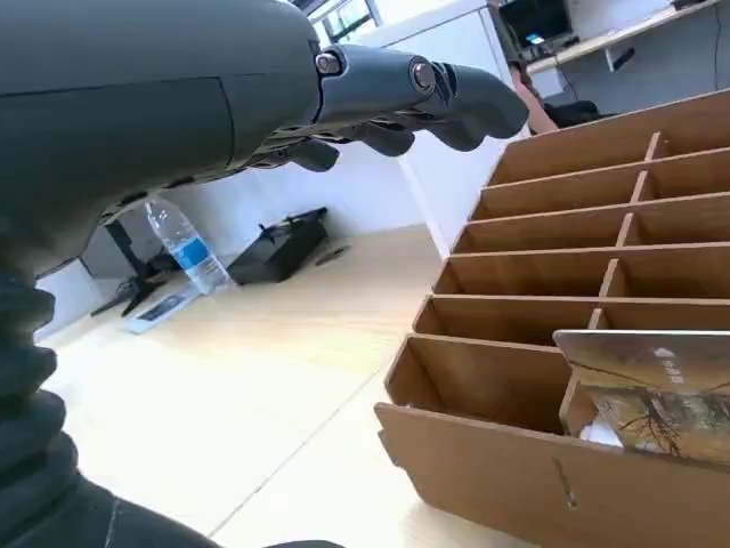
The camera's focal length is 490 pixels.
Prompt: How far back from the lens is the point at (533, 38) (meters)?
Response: I'd say 2.582 m.

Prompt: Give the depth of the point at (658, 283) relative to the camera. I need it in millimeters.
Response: 194 mm or so.

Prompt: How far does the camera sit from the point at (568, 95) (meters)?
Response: Somewhere near 2.406 m.

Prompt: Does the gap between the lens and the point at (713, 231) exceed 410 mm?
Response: no

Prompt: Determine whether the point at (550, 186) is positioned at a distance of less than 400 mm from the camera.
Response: yes

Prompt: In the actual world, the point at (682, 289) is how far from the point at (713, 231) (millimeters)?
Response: approx 28 mm

